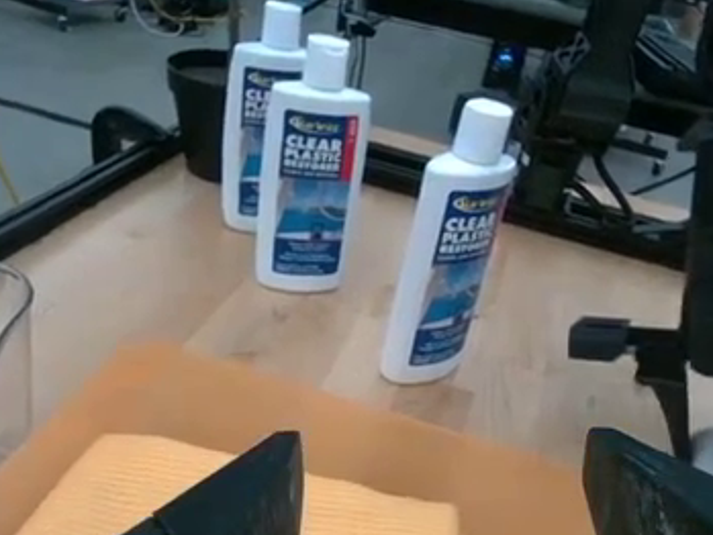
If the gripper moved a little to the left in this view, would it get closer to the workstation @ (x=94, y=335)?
Yes
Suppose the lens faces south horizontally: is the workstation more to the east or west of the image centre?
East
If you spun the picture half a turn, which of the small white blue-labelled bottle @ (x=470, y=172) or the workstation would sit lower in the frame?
The small white blue-labelled bottle
